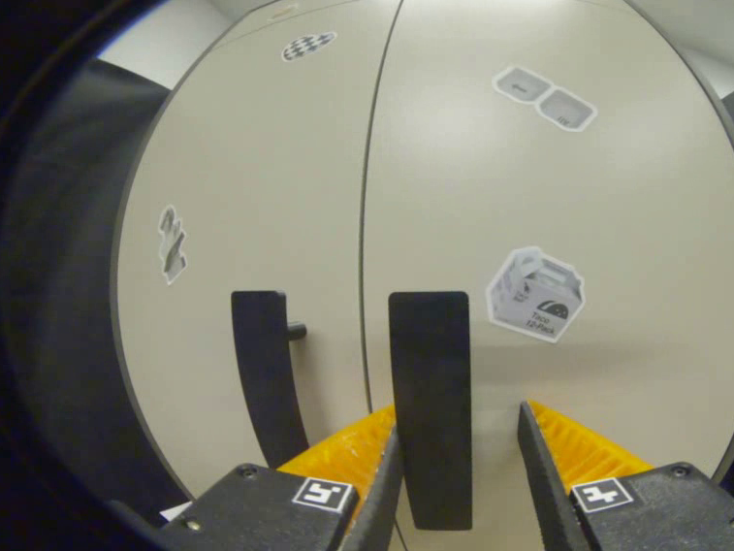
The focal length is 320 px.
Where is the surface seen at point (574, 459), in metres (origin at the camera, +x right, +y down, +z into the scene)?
(0.061, 0.069, 0.066)

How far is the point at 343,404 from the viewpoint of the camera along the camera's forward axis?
0.159 meters

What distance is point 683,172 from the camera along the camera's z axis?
10.2 cm

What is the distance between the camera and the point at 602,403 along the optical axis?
4.46 inches

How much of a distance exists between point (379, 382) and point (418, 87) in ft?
0.635

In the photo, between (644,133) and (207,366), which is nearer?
(644,133)

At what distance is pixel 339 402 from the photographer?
0.525 ft

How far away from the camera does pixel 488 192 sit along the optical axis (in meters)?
0.140

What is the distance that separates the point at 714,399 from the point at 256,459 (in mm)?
322

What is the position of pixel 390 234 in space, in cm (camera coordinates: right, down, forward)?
(1.1, -2.3, 15.4)

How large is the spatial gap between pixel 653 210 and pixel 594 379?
0.367 feet

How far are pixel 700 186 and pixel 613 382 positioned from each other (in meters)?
0.151

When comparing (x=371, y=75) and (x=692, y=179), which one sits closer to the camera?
(x=692, y=179)

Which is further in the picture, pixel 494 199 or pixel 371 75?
pixel 371 75

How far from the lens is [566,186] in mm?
127

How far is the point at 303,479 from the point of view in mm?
69

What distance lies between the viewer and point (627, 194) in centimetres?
11.5

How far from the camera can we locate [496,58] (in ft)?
0.472

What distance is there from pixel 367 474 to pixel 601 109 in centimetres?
23.6

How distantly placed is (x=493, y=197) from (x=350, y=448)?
141mm

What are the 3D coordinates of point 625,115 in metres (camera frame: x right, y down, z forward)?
(0.145, -0.118, 0.115)
